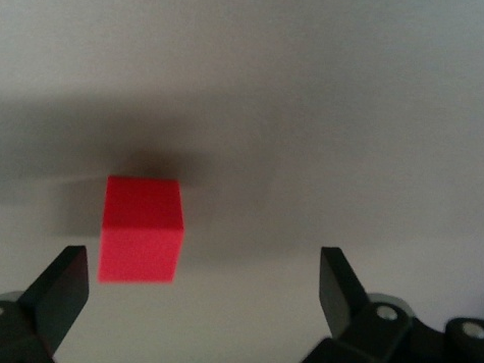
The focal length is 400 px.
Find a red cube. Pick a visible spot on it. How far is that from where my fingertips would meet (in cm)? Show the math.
Where the fingertips would meet: pixel (204, 272), depth: about 16.4 cm
Red cube: pixel (142, 228), depth: about 16.4 cm
Ahead = object depth - fingertip depth = 16.4 - 16.4 = 0.0 cm
Right of the fingertips: about -2.6 cm
Down from the fingertips: about -1.8 cm
Total distance = sqrt(ahead^2 + right^2 + down^2) = sqrt(0.0^2 + (-2.6)^2 + (-1.8)^2) = 3.2 cm
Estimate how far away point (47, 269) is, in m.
0.13
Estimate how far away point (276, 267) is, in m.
0.24
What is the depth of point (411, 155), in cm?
21.5
